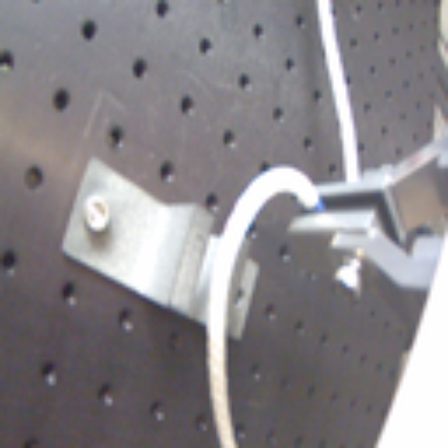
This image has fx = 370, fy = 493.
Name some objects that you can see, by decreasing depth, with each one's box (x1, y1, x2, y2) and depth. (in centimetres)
1. silver metal bracket: [63, 161, 259, 340], 13.6 cm
2. silver metal screw: [84, 196, 108, 234], 12.9 cm

